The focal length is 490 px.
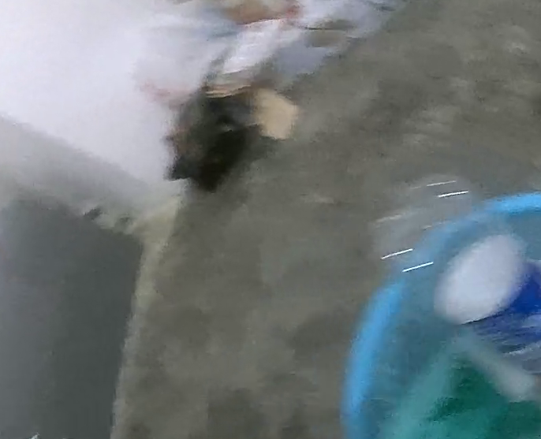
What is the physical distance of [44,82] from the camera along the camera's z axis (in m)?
1.11

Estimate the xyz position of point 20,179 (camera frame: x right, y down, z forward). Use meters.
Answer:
(-0.734, -0.156, 1.311)

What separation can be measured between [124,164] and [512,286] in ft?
3.70

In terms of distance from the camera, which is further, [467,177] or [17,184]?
[17,184]

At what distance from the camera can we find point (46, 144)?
113.3 centimetres

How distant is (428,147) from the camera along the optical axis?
0.68m

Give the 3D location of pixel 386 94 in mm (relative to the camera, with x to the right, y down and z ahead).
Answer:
(190, -222, 814)

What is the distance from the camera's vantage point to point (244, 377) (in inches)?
30.26

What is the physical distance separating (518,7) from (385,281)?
506 millimetres

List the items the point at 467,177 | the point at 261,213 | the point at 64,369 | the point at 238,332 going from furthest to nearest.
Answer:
the point at 64,369 > the point at 261,213 > the point at 238,332 > the point at 467,177

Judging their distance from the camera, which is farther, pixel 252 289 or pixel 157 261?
pixel 157 261

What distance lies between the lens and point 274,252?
85.1cm

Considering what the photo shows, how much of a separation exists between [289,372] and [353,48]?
66.0cm

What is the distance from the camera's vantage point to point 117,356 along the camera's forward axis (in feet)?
3.89

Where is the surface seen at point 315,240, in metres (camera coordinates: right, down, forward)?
(0.072, 0.034, 0.777)

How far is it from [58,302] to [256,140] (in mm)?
609

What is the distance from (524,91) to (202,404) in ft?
2.41

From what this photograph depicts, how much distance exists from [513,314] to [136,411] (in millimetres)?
974

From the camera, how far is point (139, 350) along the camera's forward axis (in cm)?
111.7

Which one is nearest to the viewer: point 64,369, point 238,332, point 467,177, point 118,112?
point 467,177

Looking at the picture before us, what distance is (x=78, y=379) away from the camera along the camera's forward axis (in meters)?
1.09

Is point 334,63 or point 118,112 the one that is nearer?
point 334,63

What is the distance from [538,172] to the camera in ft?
1.72
